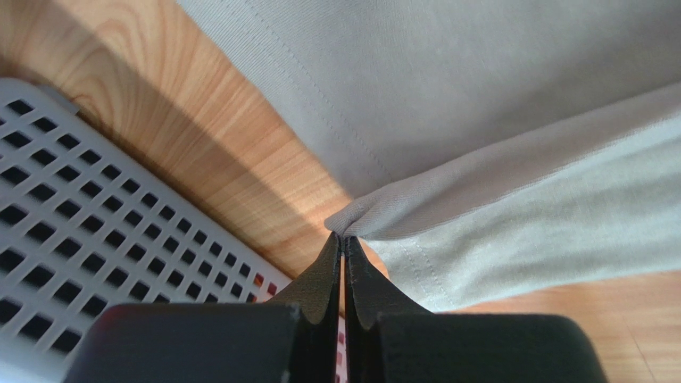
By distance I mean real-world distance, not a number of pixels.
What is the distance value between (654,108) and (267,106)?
0.129m

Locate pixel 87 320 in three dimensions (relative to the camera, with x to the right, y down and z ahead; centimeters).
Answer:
(-9.6, 4.7, 12.7)

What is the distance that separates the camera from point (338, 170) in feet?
0.510

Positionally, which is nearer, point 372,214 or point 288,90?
point 288,90

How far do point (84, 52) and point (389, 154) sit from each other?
13.7 centimetres

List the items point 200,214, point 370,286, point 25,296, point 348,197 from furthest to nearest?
point 200,214, point 348,197, point 25,296, point 370,286

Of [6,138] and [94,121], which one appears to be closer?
[6,138]

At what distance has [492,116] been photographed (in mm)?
122

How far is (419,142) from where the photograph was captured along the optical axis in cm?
13.8

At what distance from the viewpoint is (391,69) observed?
4.64 inches

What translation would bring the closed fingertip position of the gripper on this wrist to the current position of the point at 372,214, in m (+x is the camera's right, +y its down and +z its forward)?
(0.013, -0.011, 0.002)

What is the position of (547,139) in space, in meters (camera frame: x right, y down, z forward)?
(0.070, -0.019, 0.119)

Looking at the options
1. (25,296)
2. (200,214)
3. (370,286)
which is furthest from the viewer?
(200,214)

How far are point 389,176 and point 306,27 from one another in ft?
0.228

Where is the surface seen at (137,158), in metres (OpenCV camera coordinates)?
(-0.115, -0.020, 0.189)

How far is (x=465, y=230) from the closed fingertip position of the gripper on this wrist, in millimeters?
54

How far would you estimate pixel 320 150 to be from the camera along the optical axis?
150 mm

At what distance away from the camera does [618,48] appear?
9.6 centimetres

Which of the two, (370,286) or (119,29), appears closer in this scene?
(370,286)

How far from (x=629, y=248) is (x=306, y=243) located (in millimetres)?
153

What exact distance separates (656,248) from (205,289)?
0.198 meters

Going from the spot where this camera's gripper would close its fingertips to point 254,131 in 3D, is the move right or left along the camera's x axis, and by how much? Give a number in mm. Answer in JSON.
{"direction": "left", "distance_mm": 39}

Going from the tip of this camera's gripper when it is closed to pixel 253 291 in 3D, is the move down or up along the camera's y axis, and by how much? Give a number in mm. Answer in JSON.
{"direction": "down", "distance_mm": 36}

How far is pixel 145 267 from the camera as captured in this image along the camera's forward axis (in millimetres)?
154

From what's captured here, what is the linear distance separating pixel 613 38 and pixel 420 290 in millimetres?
136

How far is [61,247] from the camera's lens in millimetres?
132

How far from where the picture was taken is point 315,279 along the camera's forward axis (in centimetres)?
9.2
